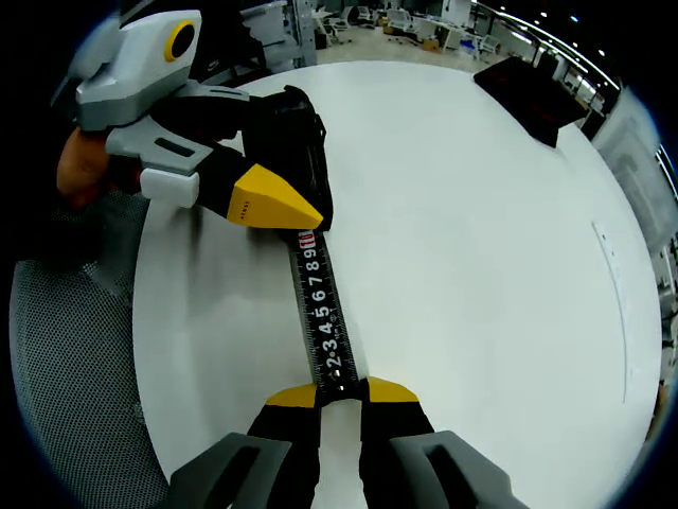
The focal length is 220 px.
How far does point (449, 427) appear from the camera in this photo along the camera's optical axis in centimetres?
11.0

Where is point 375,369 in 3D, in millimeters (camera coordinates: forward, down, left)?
(128, 61, -21)

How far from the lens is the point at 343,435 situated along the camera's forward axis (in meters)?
0.113

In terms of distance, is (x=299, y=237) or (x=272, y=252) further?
(x=272, y=252)

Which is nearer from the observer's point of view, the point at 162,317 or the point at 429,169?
the point at 162,317

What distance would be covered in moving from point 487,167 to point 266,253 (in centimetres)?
23.1

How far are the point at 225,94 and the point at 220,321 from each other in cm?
17.3

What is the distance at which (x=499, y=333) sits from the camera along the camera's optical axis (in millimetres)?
129

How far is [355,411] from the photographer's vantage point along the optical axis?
119mm

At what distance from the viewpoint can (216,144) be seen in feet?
0.326

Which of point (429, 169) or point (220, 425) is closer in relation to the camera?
point (220, 425)

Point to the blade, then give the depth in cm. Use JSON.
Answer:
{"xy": [322, 318], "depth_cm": 11.6}

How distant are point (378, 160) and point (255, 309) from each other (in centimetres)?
16.1

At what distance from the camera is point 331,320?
0.380 ft

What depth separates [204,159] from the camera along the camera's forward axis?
0.301 feet

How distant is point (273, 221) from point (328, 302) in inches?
2.09

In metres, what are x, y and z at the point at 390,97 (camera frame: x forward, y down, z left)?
(0.226, -0.228, -0.065)

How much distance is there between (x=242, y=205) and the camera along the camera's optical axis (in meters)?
0.104
